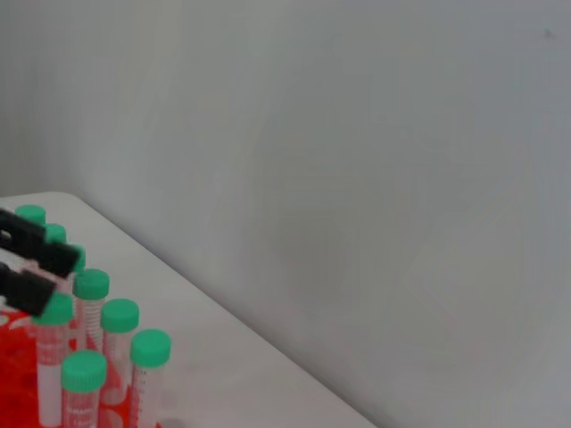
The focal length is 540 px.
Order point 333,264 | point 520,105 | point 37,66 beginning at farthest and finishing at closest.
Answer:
point 37,66, point 333,264, point 520,105

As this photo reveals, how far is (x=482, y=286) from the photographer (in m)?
0.35

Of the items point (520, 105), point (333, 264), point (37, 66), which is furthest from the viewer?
point (37, 66)

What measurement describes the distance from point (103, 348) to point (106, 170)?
36.3cm

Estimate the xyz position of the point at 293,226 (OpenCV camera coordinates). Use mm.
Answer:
(1, 10, 445)

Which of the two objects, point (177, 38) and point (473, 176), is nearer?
point (473, 176)

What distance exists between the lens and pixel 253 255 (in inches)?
19.00

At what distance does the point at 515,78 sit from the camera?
0.31m

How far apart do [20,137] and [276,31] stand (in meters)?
0.50

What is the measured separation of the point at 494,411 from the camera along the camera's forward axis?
35.7 cm

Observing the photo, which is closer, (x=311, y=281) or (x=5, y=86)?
(x=311, y=281)

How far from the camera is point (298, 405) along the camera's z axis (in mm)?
404

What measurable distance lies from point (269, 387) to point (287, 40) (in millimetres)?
266

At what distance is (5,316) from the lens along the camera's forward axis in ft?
1.22

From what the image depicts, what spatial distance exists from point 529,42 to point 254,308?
0.31 m

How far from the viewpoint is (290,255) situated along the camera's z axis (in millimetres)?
453

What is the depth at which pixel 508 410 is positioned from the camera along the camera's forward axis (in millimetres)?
351

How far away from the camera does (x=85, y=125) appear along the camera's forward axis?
0.64 meters

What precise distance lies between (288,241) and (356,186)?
86mm

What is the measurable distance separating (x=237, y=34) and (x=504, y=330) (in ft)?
0.99

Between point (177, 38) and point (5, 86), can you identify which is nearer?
point (177, 38)

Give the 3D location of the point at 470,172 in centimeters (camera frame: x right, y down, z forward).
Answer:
(11.1, -2.7, 33.8)

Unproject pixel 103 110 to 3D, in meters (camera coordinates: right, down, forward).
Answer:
(-0.208, -0.117, 0.603)
